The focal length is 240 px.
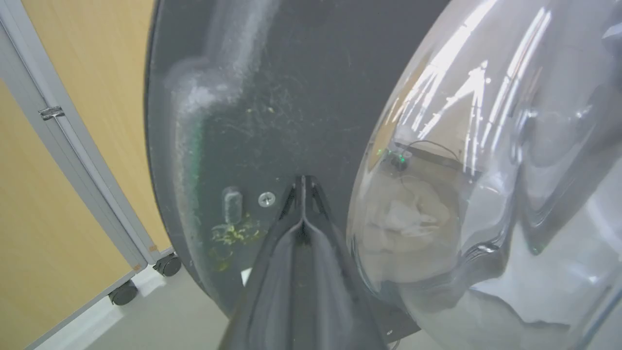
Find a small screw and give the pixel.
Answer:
(267,199)

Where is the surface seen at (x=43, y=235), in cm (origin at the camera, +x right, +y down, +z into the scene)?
(-59.0, 14.6, 49.7)

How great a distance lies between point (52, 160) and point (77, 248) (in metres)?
0.227

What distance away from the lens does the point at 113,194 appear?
589 mm

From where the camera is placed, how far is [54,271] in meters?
0.526

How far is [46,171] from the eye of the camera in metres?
0.478

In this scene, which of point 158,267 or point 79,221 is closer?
point 79,221

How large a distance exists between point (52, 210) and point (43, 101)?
236mm

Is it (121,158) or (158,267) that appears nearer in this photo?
(121,158)

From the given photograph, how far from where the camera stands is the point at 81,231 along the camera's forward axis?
55.4 cm

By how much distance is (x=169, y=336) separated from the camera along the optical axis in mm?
557

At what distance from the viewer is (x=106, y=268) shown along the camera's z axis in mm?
619

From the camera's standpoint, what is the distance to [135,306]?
2.103ft

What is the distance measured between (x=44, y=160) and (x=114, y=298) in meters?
0.425

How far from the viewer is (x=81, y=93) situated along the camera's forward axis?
477 millimetres

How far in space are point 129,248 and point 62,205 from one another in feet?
0.671

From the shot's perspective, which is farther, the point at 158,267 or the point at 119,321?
the point at 158,267

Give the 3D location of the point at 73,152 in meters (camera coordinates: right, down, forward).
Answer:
(-0.524, -0.038, 0.508)
